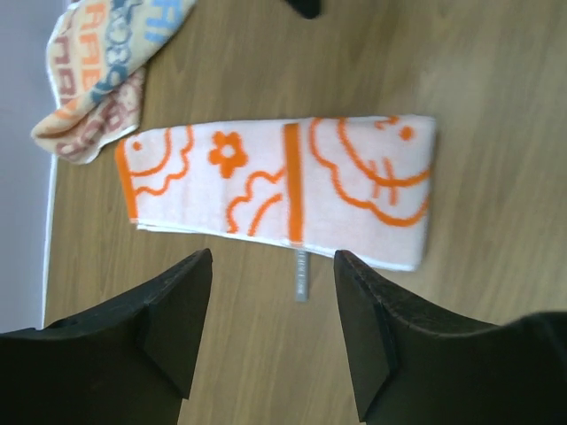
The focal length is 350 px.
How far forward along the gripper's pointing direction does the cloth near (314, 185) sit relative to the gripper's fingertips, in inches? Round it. about 5 inches
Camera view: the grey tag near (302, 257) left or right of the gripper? right
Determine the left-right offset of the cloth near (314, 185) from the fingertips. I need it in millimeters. 31 millimeters to the right
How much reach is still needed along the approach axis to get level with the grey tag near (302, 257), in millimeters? about 100 millimeters
